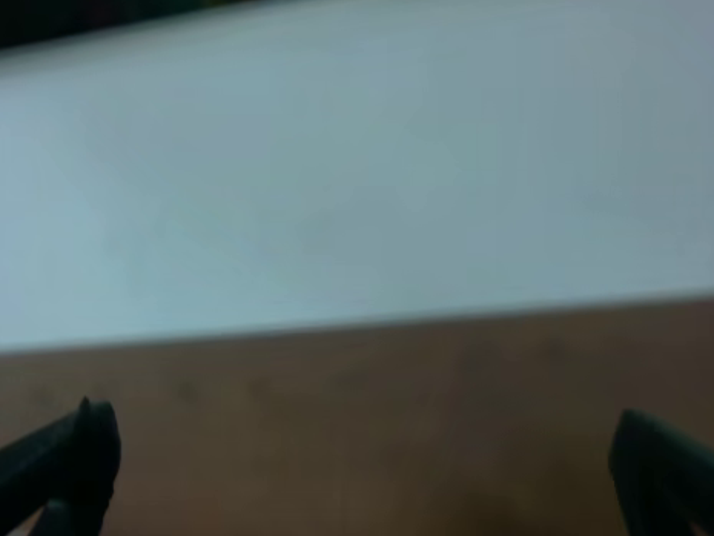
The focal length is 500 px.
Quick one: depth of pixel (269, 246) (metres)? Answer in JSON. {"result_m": 0.603}
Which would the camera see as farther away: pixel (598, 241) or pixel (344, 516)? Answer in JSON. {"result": "pixel (598, 241)"}
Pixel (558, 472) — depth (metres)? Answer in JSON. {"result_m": 0.405}
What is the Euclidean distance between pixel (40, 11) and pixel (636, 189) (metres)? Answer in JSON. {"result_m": 0.701}
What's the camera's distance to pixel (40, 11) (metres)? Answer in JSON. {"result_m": 0.578}
